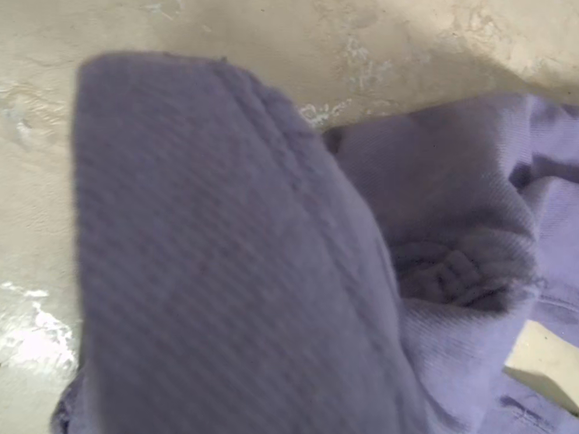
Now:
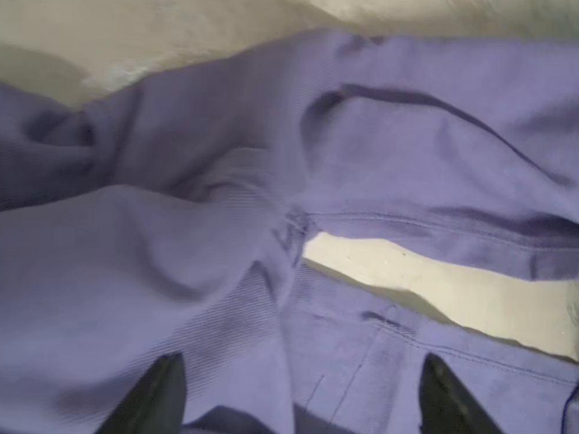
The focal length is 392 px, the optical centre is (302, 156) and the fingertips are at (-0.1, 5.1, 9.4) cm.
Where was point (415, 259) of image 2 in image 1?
[556, 343]
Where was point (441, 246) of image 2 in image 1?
out of view
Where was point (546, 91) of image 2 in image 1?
out of view
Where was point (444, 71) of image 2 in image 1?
out of view
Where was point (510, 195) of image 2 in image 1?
out of view
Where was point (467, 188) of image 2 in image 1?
out of view
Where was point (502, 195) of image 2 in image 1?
out of view
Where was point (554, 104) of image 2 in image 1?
out of view
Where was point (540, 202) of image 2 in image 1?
out of view
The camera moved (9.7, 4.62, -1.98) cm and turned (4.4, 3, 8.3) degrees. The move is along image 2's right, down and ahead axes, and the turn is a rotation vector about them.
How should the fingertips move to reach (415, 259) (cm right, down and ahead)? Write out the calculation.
Same point in image 1: (556, 343)
Lens distortion: small
Corrected for the turn = (556, 343) rotated by (-4.4, -3, -8.3) degrees = (562, 336)
Shift in x = 562 - 415 = 147 px
Pixels from centre = 562 - 302 = 260 px
Depth = (focal length * move right - pixels from centre * move ahead) / shift = (392 * 9.7 - 260 * (-1.98)) / 147 = (3802.4 - (-514.8)) / 147 = 4317.2 / 147 = 29.4 cm
Right of the camera ≈ 8.6 cm
Down from the camera ≈ 7.3 cm
Offset = (right, down, depth) - fingertips = (8.6, 7.3, 29.4) - (-0.1, 5.1, 9.4) = (8.7, 2.2, 20.0) cm
Between the fingers? no
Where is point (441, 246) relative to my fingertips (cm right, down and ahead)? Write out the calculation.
Same point in image 1: out of view, so can't triangulate
Depth by eye ≈ 28.9 cm
Right of the camera ≈ 10.3 cm
Down from the camera ≈ 6.2 cm
Offset = (right, down, depth) - fingertips = (10.3, 6.2, 28.9) - (-0.1, 5.1, 9.4) = (10.4, 1.1, 19.5) cm
Between the fingers? no
